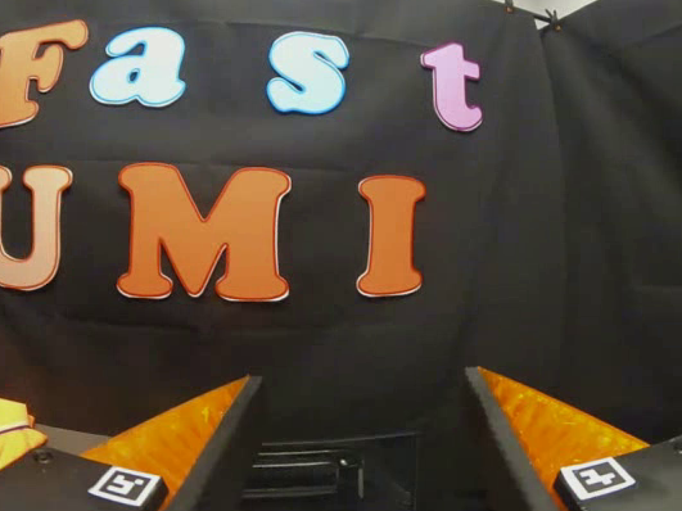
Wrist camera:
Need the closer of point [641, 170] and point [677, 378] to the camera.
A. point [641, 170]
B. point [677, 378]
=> B. point [677, 378]
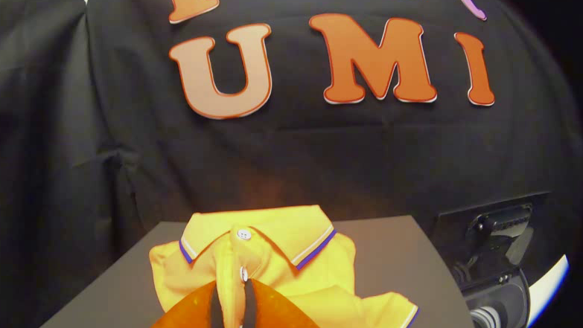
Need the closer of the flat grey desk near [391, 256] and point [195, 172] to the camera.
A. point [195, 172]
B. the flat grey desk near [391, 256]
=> B. the flat grey desk near [391, 256]
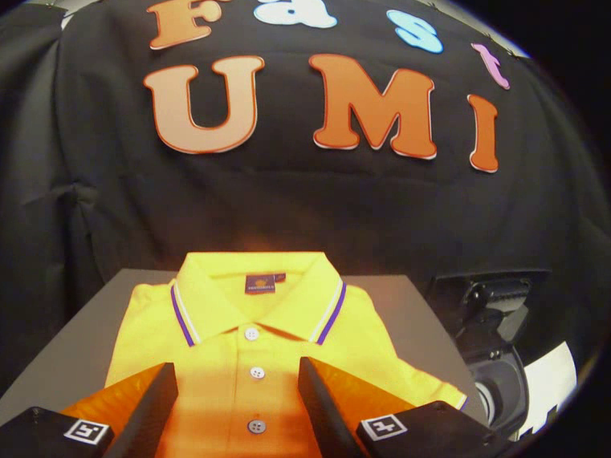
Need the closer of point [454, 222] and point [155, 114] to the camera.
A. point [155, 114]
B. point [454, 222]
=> A. point [155, 114]
